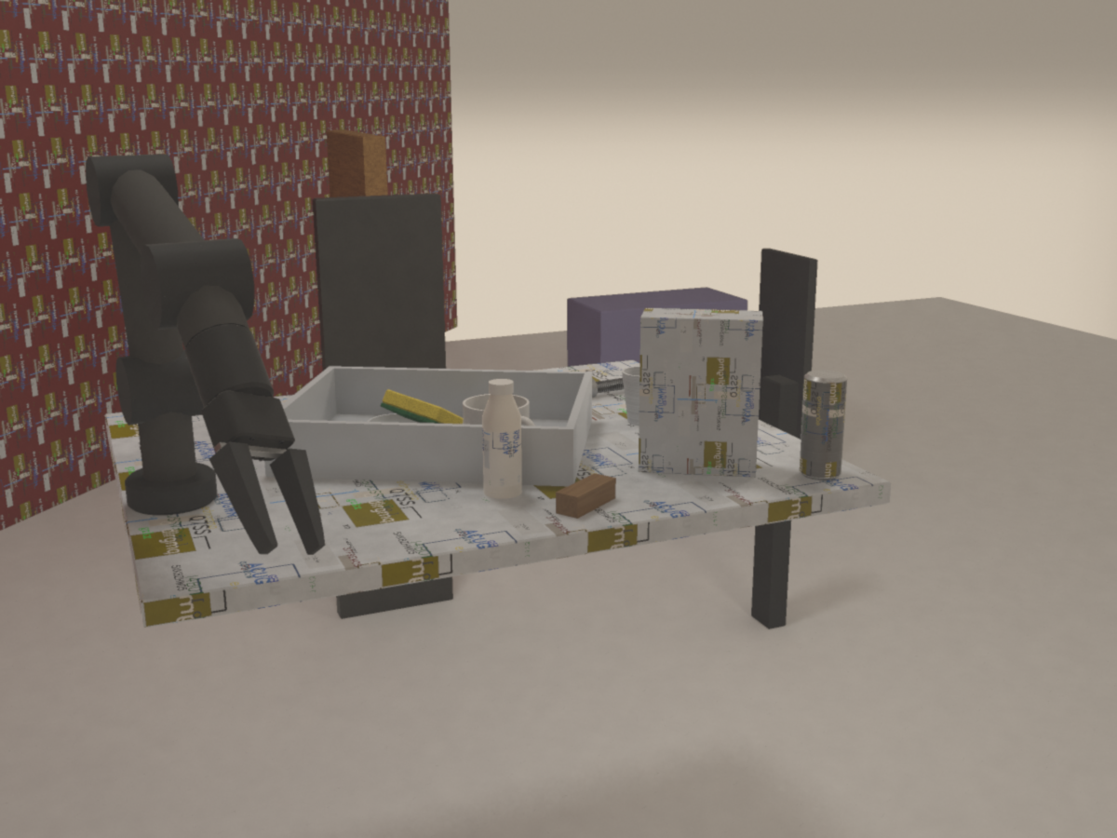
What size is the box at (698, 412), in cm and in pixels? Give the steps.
True size ≈ 21.3 cm
Edge pixels: (697, 473), (701, 309)
Size in the image = sqrt((701 - 697)^2 + (473 - 309)^2) = 164 px
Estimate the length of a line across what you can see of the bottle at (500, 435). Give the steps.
True size ≈ 14.7 cm
Edge pixels: (500, 379), (502, 498)
Size in the image = sqrt((502 - 500)^2 + (498 - 379)^2) = 119 px
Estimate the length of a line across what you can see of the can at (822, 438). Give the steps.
True size ≈ 14.1 cm
Edge pixels: (820, 480), (826, 370)
Size in the image = sqrt((826 - 820)^2 + (480 - 370)^2) = 110 px
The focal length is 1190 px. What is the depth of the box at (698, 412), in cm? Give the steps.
Distance from the camera = focal length * true size / size in the image = 1190 * 21.3 / 164 = 154.6 cm
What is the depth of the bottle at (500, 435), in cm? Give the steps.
Distance from the camera = focal length * true size / size in the image = 1190 * 14.7 / 119 = 147.0 cm
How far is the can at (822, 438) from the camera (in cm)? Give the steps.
Distance from the camera = focal length * true size / size in the image = 1190 * 14.1 / 110 = 152.5 cm
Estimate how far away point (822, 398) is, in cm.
148.0
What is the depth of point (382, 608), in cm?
307.3
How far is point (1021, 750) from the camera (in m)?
2.435
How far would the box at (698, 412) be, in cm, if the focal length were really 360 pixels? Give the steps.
Distance from the camera = focal length * true size / size in the image = 360 * 21.3 / 164 = 46.8 cm
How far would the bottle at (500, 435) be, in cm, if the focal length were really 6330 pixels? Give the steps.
Distance from the camera = focal length * true size / size in the image = 6330 * 14.7 / 119 = 781.9 cm
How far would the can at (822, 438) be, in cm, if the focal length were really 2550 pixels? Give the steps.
Distance from the camera = focal length * true size / size in the image = 2550 * 14.1 / 110 = 326.9 cm
